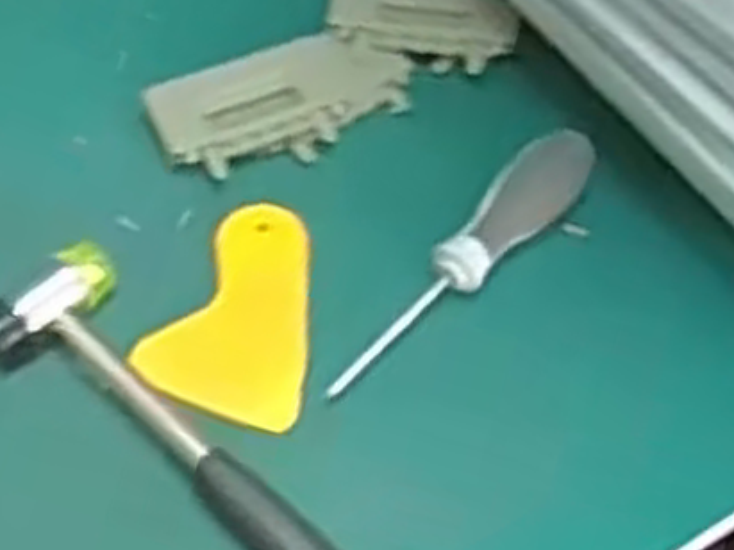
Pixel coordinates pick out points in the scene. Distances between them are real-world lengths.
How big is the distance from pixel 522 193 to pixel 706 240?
0.254ft

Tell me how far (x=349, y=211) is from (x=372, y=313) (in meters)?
0.048

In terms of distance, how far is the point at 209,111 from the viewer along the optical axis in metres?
0.624

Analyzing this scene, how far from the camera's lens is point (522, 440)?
592 mm

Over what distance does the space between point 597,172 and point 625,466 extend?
0.125m

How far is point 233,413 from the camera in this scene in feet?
1.822

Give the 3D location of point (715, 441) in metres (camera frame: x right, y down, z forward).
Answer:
(0.139, 0.068, 0.584)

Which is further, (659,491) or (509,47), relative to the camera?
(509,47)

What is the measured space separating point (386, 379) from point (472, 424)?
40mm

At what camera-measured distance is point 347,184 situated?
2.035 feet

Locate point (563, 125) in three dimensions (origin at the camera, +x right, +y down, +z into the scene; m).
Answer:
(0.085, -0.065, 0.638)

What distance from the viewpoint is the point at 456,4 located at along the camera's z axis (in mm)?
665

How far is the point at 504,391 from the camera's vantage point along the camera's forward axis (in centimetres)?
59.6

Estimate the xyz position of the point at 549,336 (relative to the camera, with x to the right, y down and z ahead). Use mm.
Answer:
(75, 26, 599)

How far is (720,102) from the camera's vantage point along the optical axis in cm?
55.2

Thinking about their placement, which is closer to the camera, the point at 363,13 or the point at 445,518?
the point at 445,518

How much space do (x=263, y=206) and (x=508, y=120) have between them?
11.8 cm

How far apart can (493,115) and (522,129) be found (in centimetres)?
1.4

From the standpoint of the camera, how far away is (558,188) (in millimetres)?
611

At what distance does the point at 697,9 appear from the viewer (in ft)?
1.785
